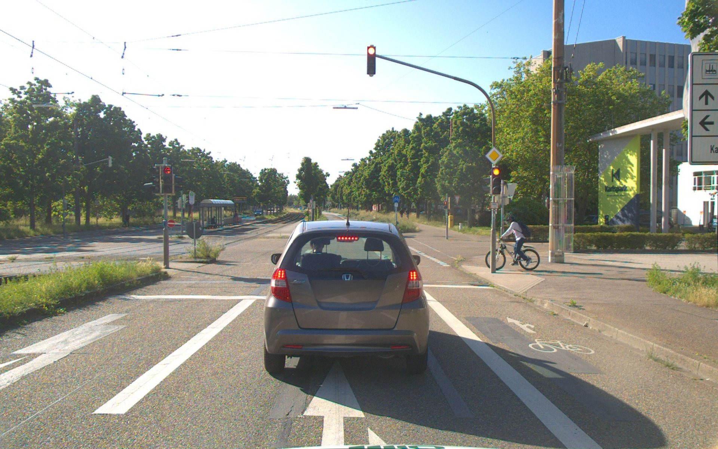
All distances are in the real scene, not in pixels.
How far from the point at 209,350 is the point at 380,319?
2561 millimetres

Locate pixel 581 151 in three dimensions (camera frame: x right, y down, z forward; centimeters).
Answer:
(2111, -645, 5893)

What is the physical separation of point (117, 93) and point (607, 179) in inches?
1683

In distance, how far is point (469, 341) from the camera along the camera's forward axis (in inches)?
313

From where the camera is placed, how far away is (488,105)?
2349 inches

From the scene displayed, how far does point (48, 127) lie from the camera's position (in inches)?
2228

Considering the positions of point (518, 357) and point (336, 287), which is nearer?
point (336, 287)

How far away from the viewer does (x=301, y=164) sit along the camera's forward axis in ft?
186

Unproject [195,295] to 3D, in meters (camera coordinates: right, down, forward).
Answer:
(-3.47, 1.46, 12.36)

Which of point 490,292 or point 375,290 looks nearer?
point 375,290

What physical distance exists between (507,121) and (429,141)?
10.0 metres

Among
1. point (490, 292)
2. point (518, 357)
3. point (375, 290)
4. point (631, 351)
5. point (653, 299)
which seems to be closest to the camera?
point (375, 290)

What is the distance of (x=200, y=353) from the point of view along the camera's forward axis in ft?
23.4

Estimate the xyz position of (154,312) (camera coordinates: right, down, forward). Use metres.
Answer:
(-3.52, 1.47, 10.08)

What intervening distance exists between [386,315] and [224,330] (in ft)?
11.8

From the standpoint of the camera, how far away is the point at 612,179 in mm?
51361

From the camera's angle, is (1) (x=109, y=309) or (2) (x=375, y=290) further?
(1) (x=109, y=309)

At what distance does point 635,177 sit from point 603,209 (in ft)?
15.0

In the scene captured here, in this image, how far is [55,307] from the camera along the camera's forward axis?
9.86 m

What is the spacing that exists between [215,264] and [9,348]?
1394 centimetres

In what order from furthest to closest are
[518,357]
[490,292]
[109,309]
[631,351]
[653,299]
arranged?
[490,292] → [653,299] → [109,309] → [631,351] → [518,357]

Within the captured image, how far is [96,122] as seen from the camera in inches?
2722

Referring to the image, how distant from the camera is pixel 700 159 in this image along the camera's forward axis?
1023 cm
